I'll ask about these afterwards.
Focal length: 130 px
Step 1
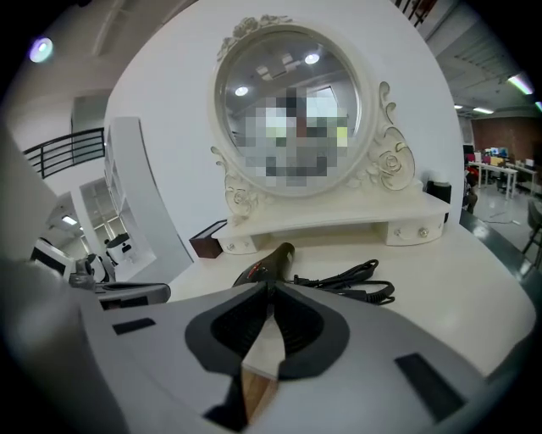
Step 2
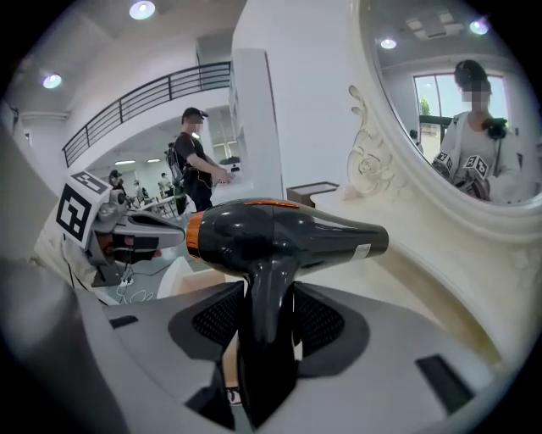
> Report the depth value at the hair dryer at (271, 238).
Approximately 10.6 cm
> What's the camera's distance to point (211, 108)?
Approximately 217.1 cm
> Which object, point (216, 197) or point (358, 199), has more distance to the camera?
Point (216, 197)
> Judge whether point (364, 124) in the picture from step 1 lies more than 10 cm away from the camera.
Yes
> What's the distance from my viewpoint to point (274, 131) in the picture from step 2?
Approximately 86.1 cm
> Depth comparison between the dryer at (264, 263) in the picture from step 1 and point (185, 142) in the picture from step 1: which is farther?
Point (185, 142) in the picture from step 1
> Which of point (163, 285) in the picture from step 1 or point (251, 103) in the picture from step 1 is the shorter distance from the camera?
Point (163, 285) in the picture from step 1
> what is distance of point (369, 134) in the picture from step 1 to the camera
Approximately 24.8 cm
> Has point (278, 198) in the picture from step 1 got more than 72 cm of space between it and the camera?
No
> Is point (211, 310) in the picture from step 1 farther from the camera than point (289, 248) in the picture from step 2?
No
